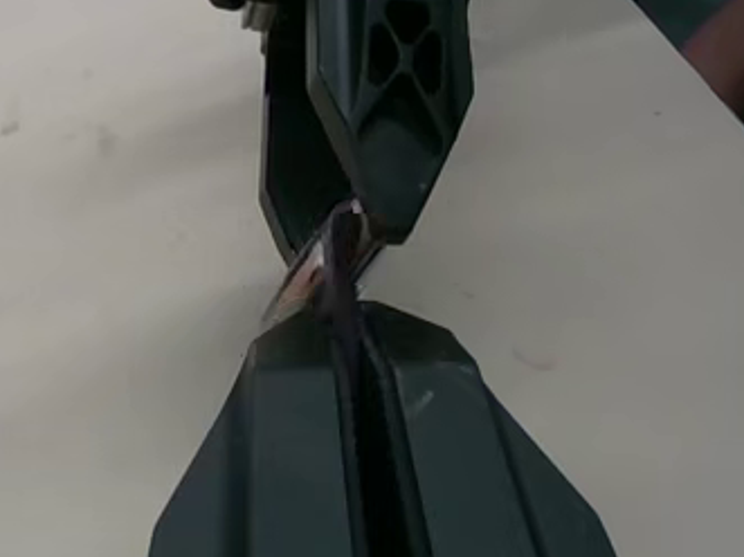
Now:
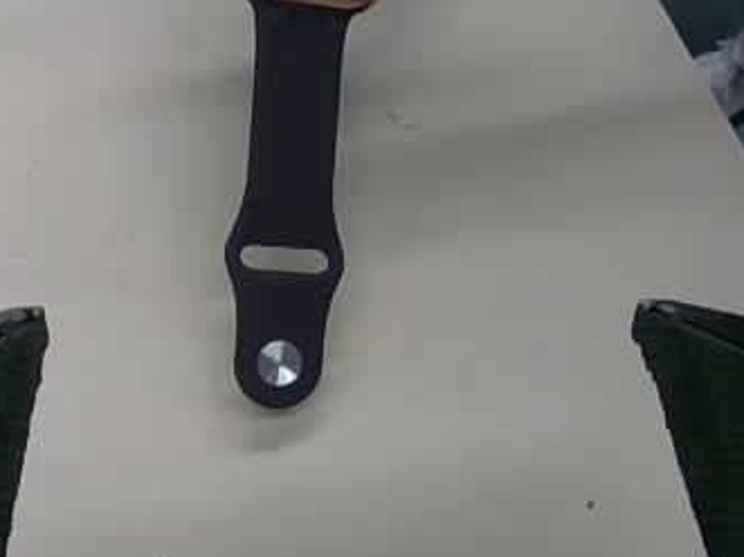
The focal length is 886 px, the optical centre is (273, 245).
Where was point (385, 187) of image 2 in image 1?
hidden
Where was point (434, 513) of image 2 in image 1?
out of view
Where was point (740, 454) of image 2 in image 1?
on the gripper
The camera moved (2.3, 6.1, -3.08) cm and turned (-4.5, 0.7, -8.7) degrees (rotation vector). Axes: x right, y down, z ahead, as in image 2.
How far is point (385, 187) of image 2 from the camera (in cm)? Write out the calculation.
Same point in image 1: hidden, so can't triangulate
Estimated depth ≈ 26.1 cm
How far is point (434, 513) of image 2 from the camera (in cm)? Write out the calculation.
Same point in image 1: out of view, so can't triangulate
Estimated depth ≈ 19.1 cm
